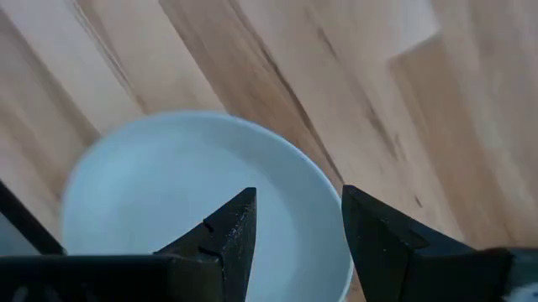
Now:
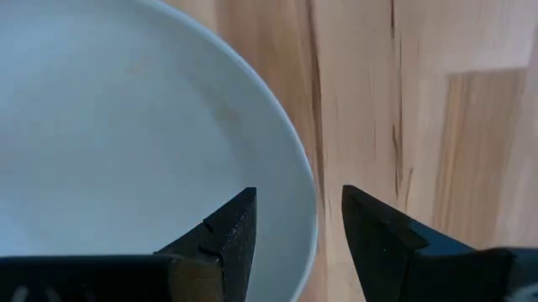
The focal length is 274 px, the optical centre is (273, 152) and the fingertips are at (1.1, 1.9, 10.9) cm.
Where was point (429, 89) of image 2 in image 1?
[378, 74]
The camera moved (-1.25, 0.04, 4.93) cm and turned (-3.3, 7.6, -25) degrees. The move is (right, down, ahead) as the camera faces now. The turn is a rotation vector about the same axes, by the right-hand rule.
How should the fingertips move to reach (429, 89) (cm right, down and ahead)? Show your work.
Same point in image 1: (378, 74)
Lens distortion: small
Without the rotation = (378, 74) rotated by (3.3, -7.6, 25) degrees = (365, 104)
Disparity in x = 365 − 429 = -64 px
Pixels from centre = 365 − 273 = 92 px
Depth = (focal length × move right − pixels from centre × move ahead) / disparity = (274 × (-1.25) − 92 × 4.93) / (-64) = (-342.5 − 453.56) / (-64) = -796.06 / (-64) = 12.4 cm
Right of the camera = (x − centre x) × depth / focal length = (429 − 273) × 12.4 / 274 = 7.1 cm
Down from the camera = (y − centre y) × depth / focal length = (89 − 152) × 12.4 / 274 = -2.9 cm
From the fingertips = (right, down, depth) − fingertips = (7.1, -2.9, 12.4) − (1.1, 1.9, 10.9) = (6.0, -4.8, 1.5) cm
Between the fingers? no
